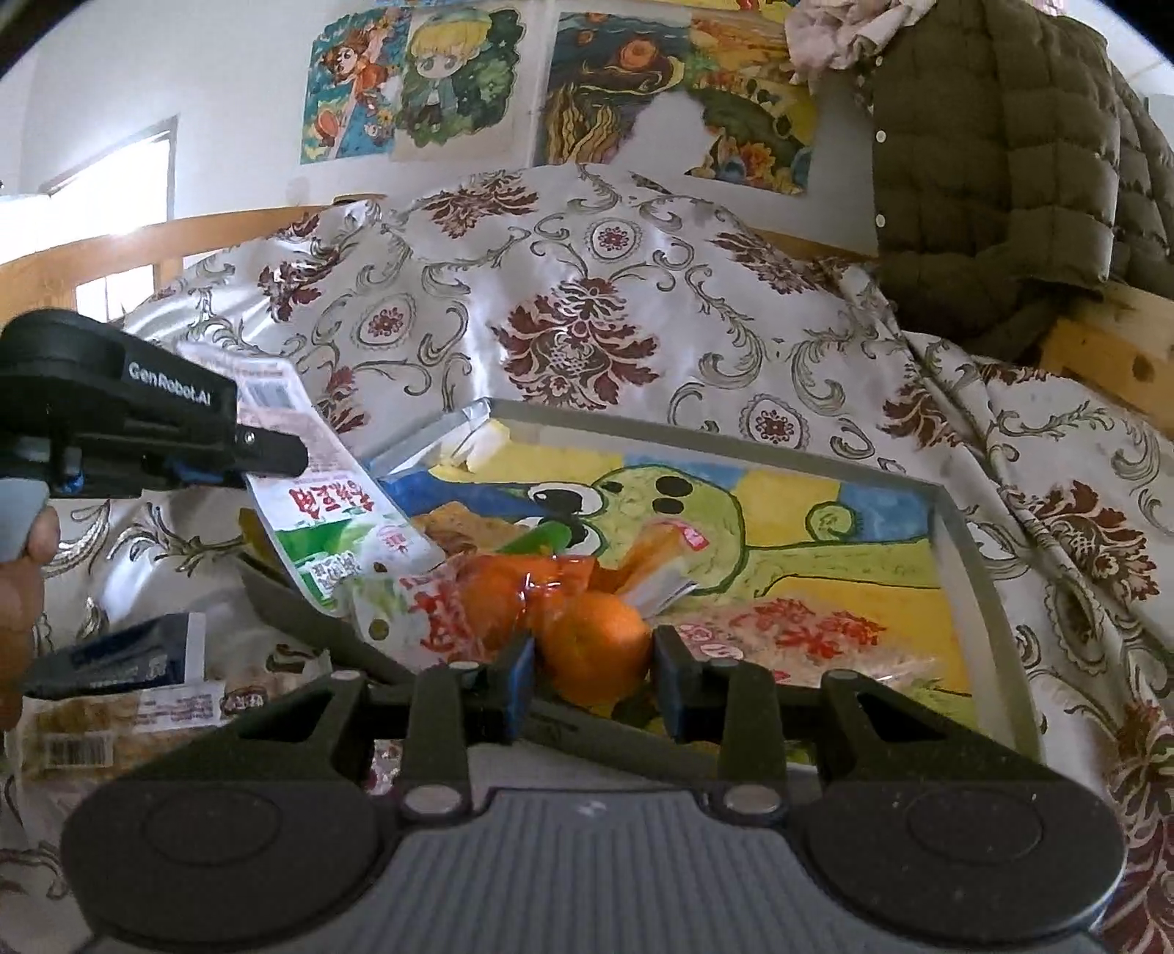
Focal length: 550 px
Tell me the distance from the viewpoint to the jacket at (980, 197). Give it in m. 0.478 m.
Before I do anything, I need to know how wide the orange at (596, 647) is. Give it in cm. 2.8 cm.
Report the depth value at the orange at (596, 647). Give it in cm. 12.6 cm.
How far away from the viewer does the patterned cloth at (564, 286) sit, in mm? 530 mm.
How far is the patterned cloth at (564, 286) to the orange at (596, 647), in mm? 484 mm.
